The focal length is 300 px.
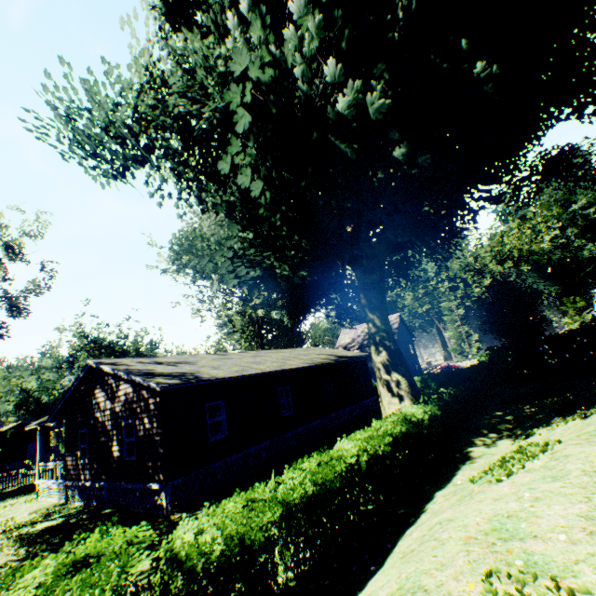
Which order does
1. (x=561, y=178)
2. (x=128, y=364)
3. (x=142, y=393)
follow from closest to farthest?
(x=142, y=393)
(x=128, y=364)
(x=561, y=178)

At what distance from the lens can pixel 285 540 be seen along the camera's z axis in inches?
197

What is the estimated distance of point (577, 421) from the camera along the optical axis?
24.8 feet

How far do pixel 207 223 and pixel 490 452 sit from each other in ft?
56.3

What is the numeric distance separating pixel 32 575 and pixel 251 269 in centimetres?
1081

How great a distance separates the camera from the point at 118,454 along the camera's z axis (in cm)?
1323

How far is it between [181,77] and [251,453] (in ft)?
50.8

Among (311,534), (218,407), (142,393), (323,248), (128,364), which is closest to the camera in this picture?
(311,534)

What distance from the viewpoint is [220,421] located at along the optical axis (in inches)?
950

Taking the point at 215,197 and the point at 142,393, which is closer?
the point at 142,393

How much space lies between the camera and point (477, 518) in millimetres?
4188

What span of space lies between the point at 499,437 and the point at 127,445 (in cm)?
1528

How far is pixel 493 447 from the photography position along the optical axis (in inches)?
413

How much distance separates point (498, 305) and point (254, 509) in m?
26.7

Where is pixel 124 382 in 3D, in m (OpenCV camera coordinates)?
(-7.93, 3.85, 13.61)

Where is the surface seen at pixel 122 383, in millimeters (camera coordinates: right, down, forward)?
(-8072, 3918, 13703)

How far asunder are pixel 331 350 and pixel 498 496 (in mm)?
24357

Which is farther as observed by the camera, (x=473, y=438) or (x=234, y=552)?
(x=473, y=438)

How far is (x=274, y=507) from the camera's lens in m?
5.07

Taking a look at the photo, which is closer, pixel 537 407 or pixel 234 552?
pixel 234 552

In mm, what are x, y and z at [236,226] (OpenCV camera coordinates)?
(-3273, -3765, 15750)

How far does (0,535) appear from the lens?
12797mm

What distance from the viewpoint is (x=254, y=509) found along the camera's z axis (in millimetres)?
4969
